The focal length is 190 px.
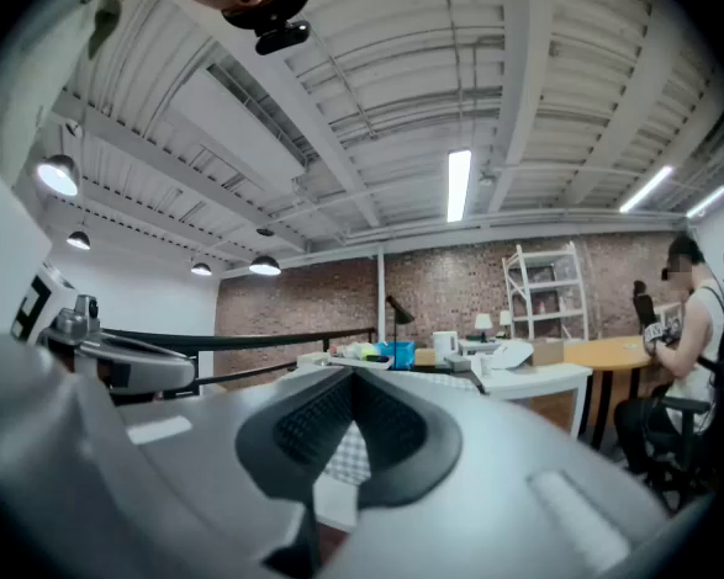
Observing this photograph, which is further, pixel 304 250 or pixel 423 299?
pixel 304 250

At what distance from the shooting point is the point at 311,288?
410.0 centimetres

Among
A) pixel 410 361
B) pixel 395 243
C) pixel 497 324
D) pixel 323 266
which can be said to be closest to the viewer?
pixel 410 361

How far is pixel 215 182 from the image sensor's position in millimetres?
2046

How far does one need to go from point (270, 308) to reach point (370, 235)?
3162 millimetres

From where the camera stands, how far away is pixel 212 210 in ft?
9.004

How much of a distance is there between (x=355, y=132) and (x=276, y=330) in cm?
432.0

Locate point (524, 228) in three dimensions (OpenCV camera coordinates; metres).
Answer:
(2.904, -1.041, 2.618)

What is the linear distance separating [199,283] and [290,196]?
499.6cm

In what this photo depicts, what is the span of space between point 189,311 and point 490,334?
305.58 inches

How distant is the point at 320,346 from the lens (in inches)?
147.31

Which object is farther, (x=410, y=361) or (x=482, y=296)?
(x=482, y=296)

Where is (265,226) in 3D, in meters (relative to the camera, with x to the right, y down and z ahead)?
(-1.714, -1.126, 2.972)

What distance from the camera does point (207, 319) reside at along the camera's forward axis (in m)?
5.235

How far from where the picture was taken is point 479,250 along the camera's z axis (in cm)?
292.6

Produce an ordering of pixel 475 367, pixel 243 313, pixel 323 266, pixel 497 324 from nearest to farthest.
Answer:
pixel 475 367 < pixel 497 324 < pixel 323 266 < pixel 243 313

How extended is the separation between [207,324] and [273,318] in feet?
10.393

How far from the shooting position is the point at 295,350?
3.966 meters

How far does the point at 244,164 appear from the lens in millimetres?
1638

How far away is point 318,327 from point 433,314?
2296 mm

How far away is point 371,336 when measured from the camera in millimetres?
3331

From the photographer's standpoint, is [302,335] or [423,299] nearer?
[302,335]

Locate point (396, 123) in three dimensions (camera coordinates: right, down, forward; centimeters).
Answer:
(37.3, -169.2, 149.5)
